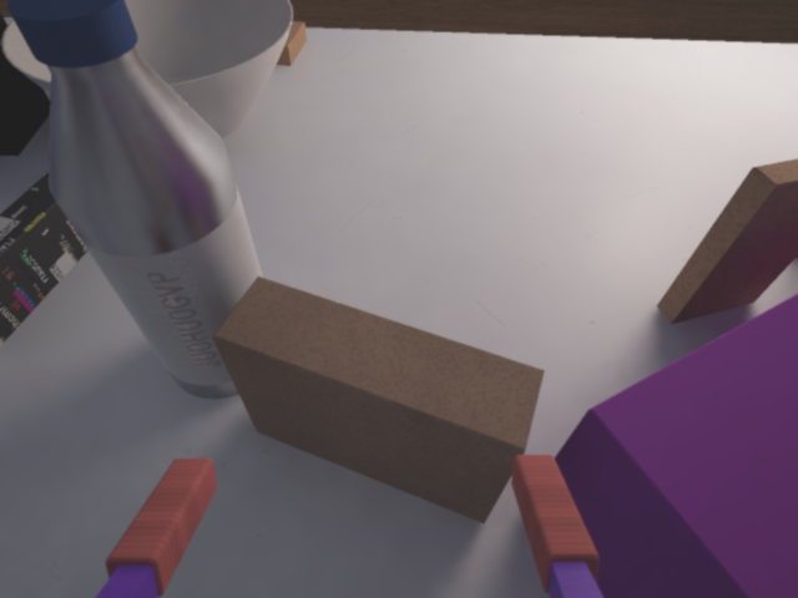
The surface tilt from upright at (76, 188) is 26°.
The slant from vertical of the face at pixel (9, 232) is 90°.
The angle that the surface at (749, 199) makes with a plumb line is 0°.
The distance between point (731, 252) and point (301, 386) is 22.7 centimetres.
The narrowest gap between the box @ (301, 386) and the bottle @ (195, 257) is 1.2 centimetres.
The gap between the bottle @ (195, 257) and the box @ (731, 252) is 23.3 centimetres.
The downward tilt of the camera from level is 52°.
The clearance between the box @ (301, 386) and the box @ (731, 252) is 14.2 centimetres.
